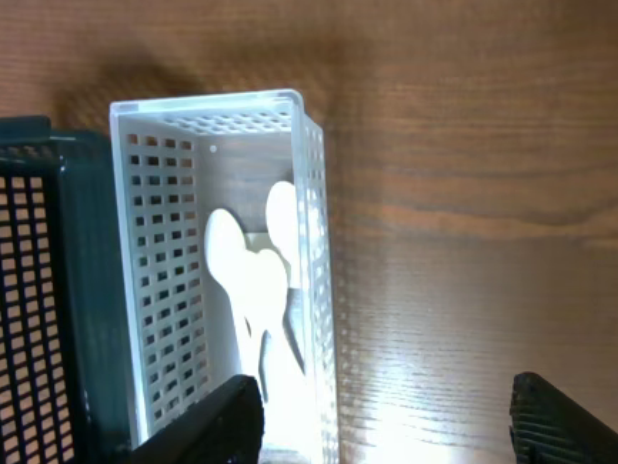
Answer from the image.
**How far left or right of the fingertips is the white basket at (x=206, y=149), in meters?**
left by 0.138 m

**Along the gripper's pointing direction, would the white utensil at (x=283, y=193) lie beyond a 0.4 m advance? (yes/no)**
no

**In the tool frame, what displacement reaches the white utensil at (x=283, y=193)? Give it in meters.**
left by 0.074 m, down by 0.042 m, forward by 0.263 m

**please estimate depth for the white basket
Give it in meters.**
0.366 m

